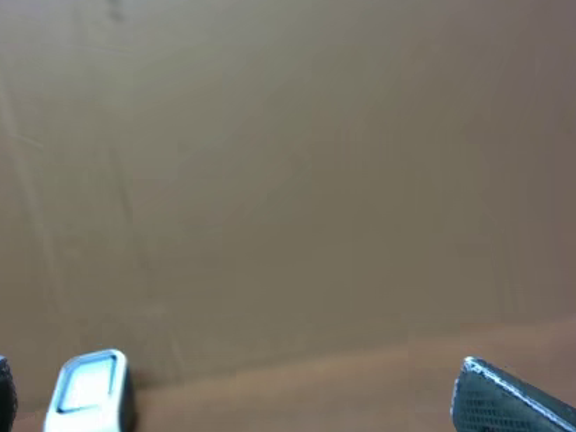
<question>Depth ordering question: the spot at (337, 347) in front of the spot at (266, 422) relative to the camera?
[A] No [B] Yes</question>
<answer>[A]</answer>
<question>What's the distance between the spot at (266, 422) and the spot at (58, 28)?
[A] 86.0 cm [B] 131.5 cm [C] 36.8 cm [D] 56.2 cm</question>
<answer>[D]</answer>
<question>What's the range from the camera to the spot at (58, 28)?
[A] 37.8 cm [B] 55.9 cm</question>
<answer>[B]</answer>
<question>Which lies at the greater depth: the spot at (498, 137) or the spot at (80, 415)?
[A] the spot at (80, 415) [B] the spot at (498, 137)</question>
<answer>[B]</answer>
